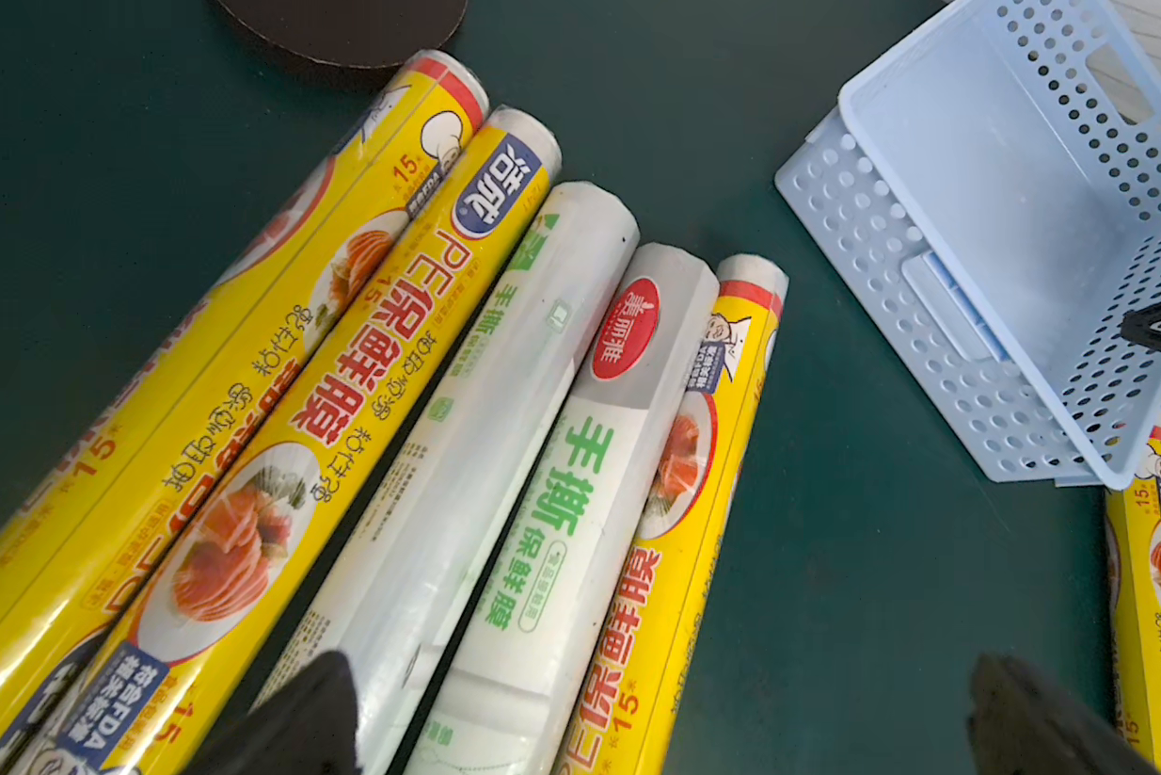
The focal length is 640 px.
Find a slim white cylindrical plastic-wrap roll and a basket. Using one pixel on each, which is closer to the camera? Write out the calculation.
Slim white cylindrical plastic-wrap roll: at (391, 597), depth ≈ 21.1 cm
Basket: at (1012, 208), depth ≈ 50.9 cm
Depths: 21.1 < 50.9
Closer to the camera: slim white cylindrical plastic-wrap roll
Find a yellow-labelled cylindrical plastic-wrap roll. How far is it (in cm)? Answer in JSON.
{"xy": [27, 617], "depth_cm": 18.1}
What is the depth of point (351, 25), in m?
0.294
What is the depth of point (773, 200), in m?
0.404
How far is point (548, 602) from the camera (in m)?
0.237
